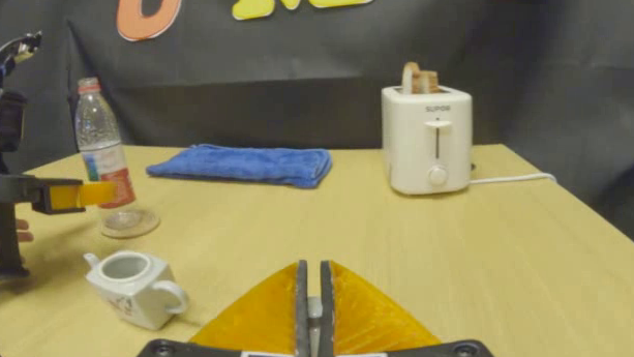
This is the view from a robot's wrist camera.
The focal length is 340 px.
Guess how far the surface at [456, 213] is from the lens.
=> About 0.415 meters.
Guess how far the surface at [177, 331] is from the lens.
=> About 0.236 meters.
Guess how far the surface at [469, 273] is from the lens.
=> About 0.288 meters.
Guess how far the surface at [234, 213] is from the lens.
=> About 0.472 meters.
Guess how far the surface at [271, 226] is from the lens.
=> About 0.432 meters.
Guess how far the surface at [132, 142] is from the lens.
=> About 0.946 meters.
